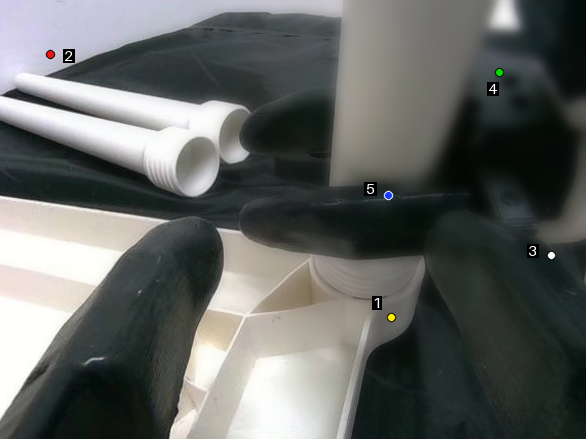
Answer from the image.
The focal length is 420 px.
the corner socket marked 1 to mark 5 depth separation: 6.4 centimeters
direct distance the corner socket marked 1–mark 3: 12.4 centimeters
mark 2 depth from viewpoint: 50.3 centimeters
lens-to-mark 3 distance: 6.9 centimeters
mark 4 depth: 13.6 centimeters
